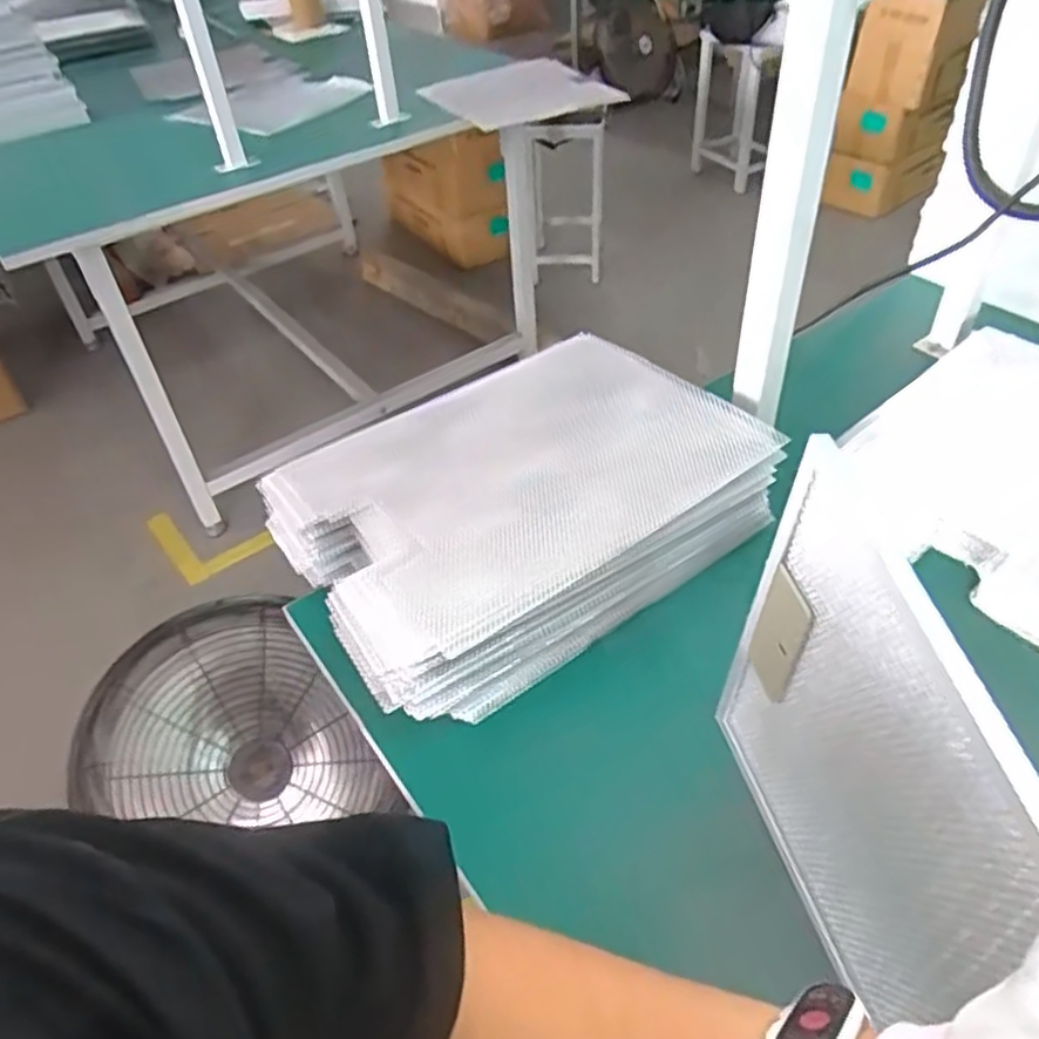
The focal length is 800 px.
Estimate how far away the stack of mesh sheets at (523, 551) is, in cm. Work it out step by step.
Edge pixels: (372, 695), (783, 434)
Actual size ≈ 41.3 cm
Size in pixels = sqrt((783 - 372)^2 + (695 - 434)^2) = 487 px
Depth = focal length * actual size / size in pixels = 800 * 41.3 / 487 = 67.8 cm
